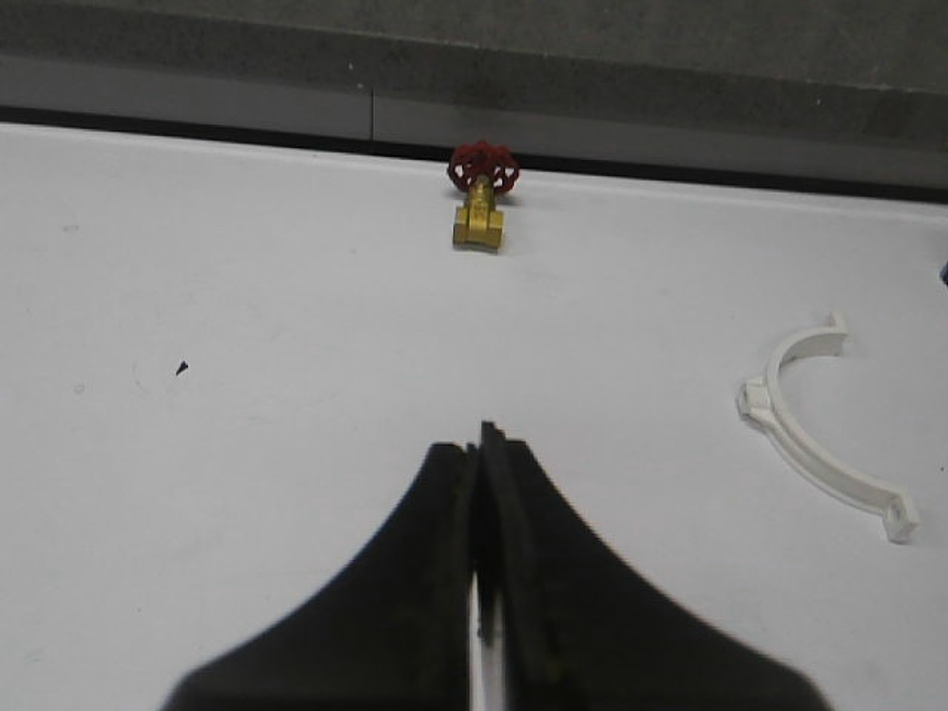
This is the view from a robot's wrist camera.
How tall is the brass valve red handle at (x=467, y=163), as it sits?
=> about 4.4 cm
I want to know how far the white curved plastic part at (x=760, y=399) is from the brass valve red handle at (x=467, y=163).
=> about 25.9 cm
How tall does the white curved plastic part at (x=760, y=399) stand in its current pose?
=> about 1.7 cm
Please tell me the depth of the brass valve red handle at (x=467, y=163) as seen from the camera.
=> about 53.0 cm
